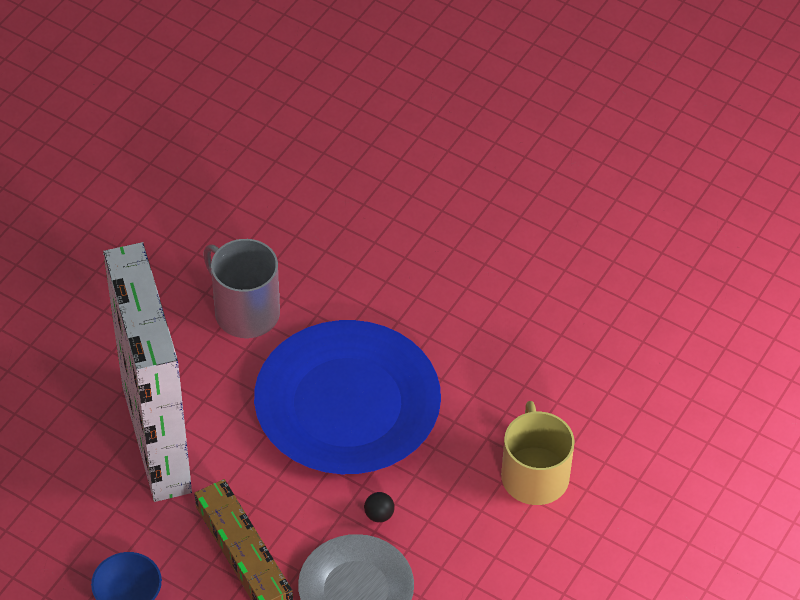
How far away does the mug at column 244, row 287 sit from the point where this was shot (metres)? Just the number.
Answer: 3.25
Which one is less deep in the scene, point column 442, row 117 or the ball at column 379, row 507?
Answer: ball at column 379, row 507
If you measured from the camera, would the box at column 148, row 371 or point column 663, row 250 be closer?
Answer: box at column 148, row 371
Say which is more distant from the camera: point column 147, row 327 or point column 343, row 211.
Answer: point column 343, row 211
From the camera's point of view, is point column 673, row 110 or point column 182, row 472 farther away?
Answer: point column 673, row 110
Depth to point column 251, row 573, please. Use metres. Just the number.
Answer: 2.93
